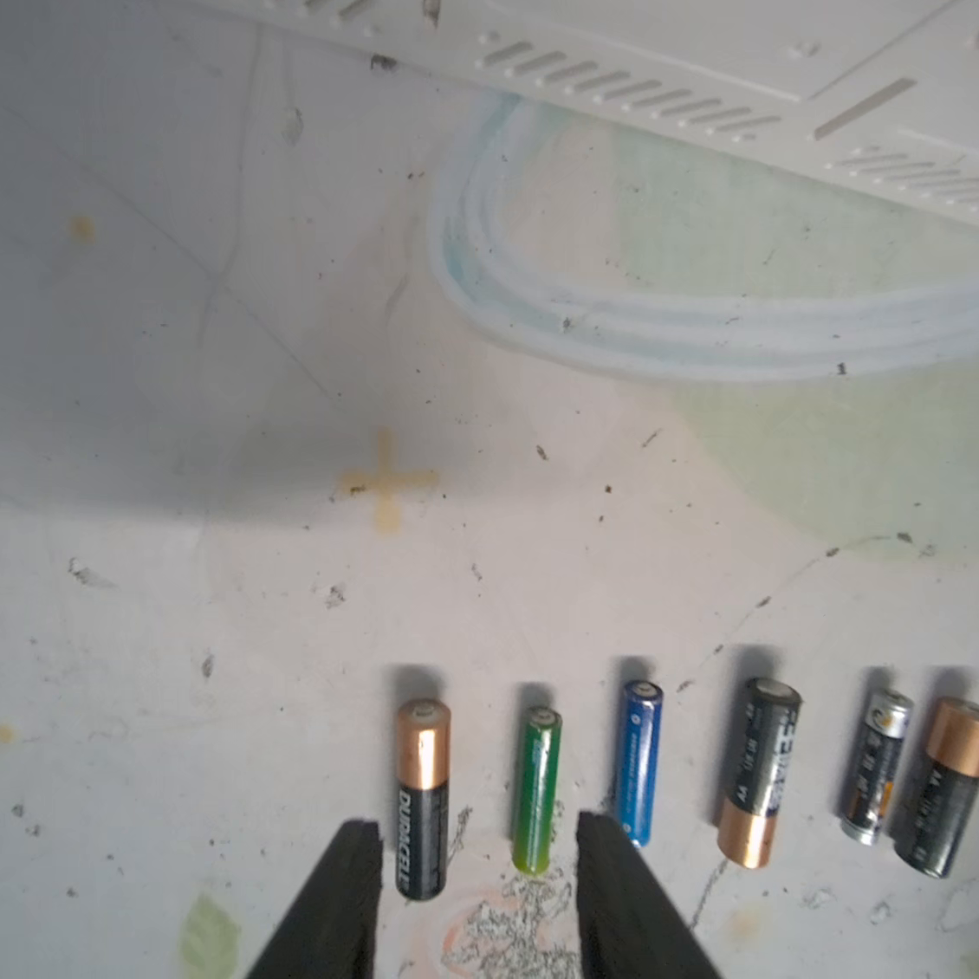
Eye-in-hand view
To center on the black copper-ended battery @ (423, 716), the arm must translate left.
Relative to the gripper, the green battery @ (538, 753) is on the right.
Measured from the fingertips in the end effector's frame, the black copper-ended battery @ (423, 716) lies 1 cm left, 3 cm down and 5 cm forward.
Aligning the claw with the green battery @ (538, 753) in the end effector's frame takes 2 cm right and 4 cm down.
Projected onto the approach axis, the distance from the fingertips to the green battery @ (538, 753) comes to 5 cm.
